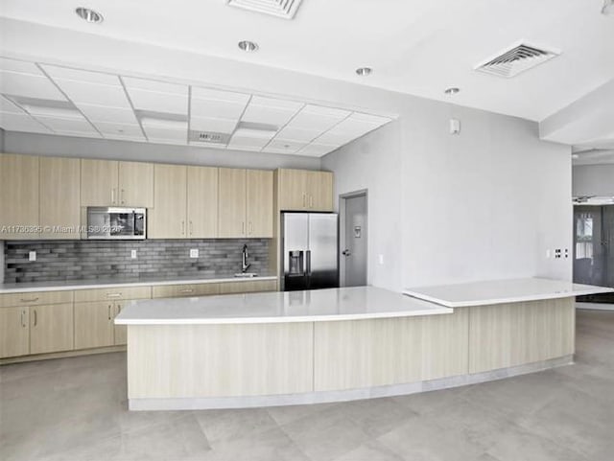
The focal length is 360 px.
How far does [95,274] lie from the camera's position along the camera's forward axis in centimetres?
488

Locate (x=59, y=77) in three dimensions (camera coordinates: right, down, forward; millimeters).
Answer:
(-2016, -1253, 2902)

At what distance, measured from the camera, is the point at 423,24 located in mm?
2662

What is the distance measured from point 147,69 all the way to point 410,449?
3478mm

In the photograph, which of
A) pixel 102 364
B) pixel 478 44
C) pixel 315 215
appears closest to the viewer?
pixel 478 44

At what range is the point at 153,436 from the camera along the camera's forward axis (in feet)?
8.49

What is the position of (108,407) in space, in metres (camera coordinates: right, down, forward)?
(-1.69, 1.51, 3.03)

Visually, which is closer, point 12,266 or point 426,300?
point 426,300

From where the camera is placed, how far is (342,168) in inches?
203

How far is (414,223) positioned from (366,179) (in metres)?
0.92

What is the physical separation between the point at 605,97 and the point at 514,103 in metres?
0.89

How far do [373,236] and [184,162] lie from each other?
301 cm

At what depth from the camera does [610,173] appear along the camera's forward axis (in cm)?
662

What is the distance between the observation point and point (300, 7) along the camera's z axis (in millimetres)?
2451

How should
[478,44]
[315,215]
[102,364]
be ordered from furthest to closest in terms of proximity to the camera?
[315,215]
[102,364]
[478,44]

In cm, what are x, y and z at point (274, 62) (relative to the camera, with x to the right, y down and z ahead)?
(-29, -151, 320)

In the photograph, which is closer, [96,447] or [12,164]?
[96,447]

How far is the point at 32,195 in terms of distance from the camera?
4277 mm

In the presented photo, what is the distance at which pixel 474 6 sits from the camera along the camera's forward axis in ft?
8.21

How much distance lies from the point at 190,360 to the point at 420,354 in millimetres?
2083

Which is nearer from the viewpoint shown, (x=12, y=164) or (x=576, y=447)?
(x=576, y=447)

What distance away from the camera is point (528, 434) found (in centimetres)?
265

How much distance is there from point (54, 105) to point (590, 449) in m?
5.44
